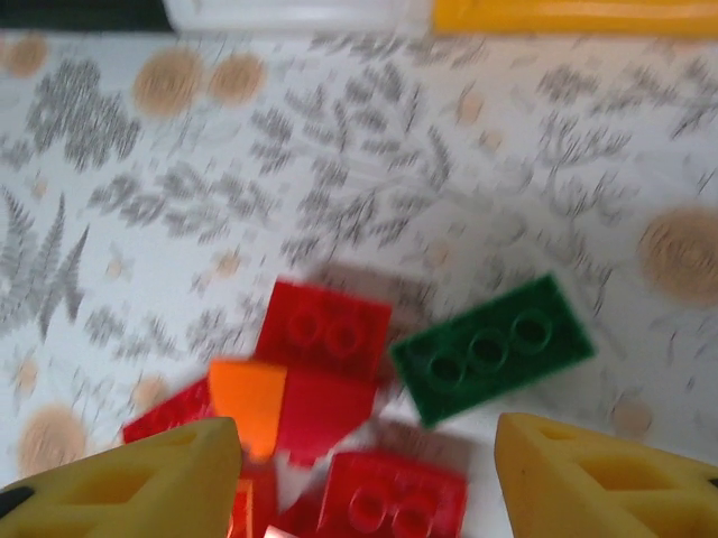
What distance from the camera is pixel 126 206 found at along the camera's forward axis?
0.739 feet

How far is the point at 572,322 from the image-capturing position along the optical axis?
14.8cm

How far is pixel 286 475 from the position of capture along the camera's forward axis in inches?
7.11

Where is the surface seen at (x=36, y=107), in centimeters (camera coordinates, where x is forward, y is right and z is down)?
(25.3, -19.1, -9.5)

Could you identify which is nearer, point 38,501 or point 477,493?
point 38,501

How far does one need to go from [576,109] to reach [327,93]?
112 millimetres

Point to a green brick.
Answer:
(491, 348)

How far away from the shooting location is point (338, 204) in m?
0.199

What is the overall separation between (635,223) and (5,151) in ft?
1.080

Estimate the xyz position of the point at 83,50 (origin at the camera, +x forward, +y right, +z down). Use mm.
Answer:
(253, -163, -127)

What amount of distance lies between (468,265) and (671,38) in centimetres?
12.7

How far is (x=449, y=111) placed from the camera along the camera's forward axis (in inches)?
7.71

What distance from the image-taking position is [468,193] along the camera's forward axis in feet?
0.613

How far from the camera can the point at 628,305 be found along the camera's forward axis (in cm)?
16.5

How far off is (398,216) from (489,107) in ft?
0.207

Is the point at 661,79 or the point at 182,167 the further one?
the point at 182,167

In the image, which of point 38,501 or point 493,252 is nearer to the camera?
point 38,501

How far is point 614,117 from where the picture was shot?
17.9 centimetres
